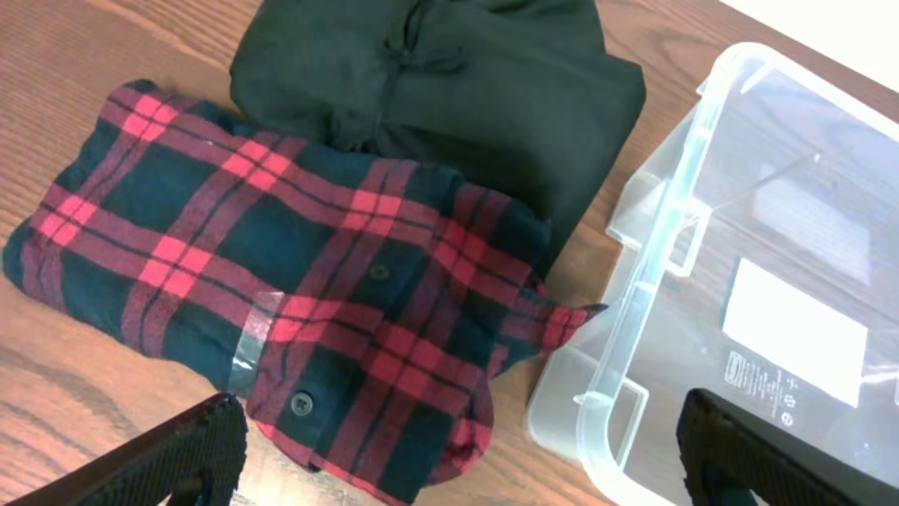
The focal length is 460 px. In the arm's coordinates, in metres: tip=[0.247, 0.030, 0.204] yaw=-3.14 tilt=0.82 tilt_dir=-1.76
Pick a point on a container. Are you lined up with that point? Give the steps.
Container: pixel (750, 297)
Spot straight below the gripper: (390, 416)
Error right in the picture ≈ 0.290 m
Error up in the picture ≈ 0.094 m
Picture right, in the arm's axes = (cos(yaw), sin(yaw)) = (cos(-3.14), sin(-3.14)) = (-1.000, -0.002)
Picture up, in the arm's axes = (-sin(yaw), cos(yaw)) = (0.002, -1.000)
Move = error right × picture right + error up × picture up = 0.290 × (-1.000, -0.002) + 0.094 × (0.002, -1.000) = (-0.290, -0.095) m
Target = tip + move = (0.247, 0.030) + (-0.290, -0.095) = (-0.043, -0.065) m
Length of the move = √((-0.290)² + (-0.095)²) = 0.305 m
Lined up (within 0.02 m)? 0.305 ≥ 0.02, so no
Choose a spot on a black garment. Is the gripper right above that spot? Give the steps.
Black garment: pixel (475, 85)
Spot straight below the gripper: (390, 416)
Error right in the picture ≈ 0.049 m
Error up in the picture ≈ 0.223 m
Picture right, in the arm's axes = (cos(yaw), sin(yaw)) = (cos(-3.14), sin(-3.14)) = (-1.000, -0.002)
Picture up, in the arm's axes = (-sin(yaw), cos(yaw)) = (0.002, -1.000)
Move = error right × picture right + error up × picture up = 0.049 × (-1.000, -0.002) + 0.223 × (0.002, -1.000) = (-0.049, -0.223) m
Target = tip + move = (0.247, 0.030) + (-0.049, -0.223) = (0.198, -0.193) m
Length of the move = √((-0.049)² + (-0.223)²) = 0.228 m
Lined up (within 0.02 m)? 0.228 ≥ 0.02, so no
